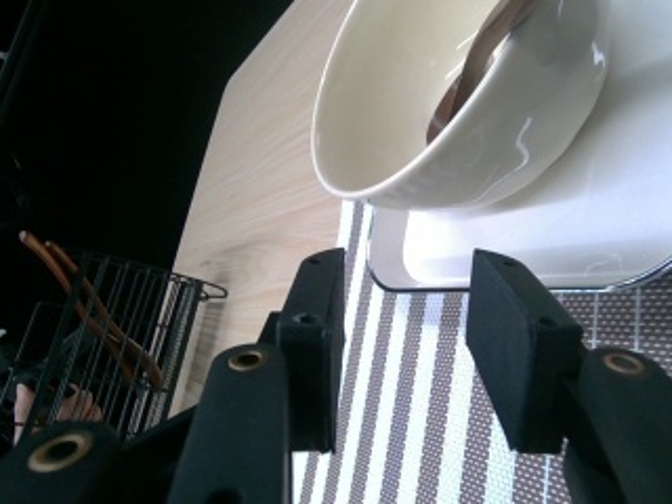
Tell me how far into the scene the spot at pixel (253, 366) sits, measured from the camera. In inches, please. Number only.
2.7
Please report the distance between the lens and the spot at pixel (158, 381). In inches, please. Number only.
18.0
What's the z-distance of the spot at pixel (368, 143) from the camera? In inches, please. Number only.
8.0
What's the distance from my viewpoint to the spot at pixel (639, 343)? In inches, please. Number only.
5.0
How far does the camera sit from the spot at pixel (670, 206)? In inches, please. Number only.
5.1
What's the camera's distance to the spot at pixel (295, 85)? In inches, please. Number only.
18.7
